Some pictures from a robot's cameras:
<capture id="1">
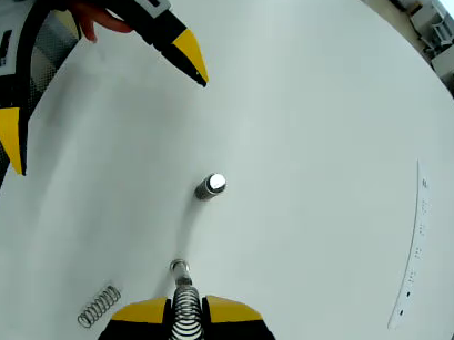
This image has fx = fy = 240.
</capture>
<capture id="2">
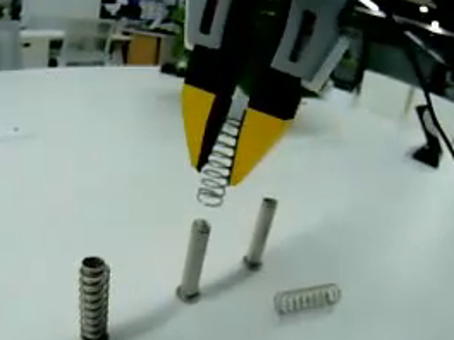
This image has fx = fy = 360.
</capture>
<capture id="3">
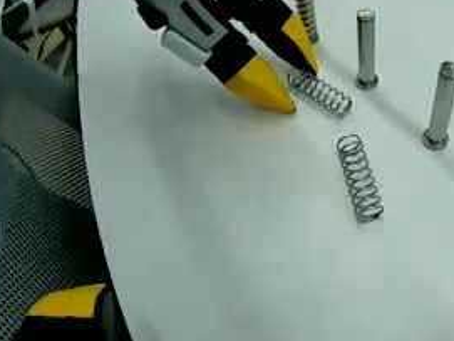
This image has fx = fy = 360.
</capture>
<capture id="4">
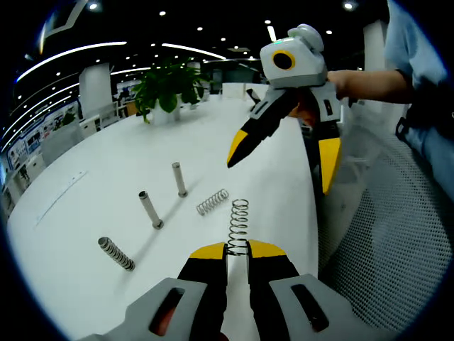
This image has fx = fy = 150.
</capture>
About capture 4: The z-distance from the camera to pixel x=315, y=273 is 5.0 in.
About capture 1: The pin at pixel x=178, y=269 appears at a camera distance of 7.1 in.
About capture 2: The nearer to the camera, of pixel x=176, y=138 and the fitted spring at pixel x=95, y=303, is the fitted spring at pixel x=95, y=303.
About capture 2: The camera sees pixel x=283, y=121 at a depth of 7.2 in.
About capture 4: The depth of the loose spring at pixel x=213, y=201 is 8.9 in.
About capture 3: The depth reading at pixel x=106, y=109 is 12.2 in.
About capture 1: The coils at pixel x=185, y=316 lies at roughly 3.6 in from the camera.
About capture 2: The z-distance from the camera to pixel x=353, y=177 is 22.1 in.
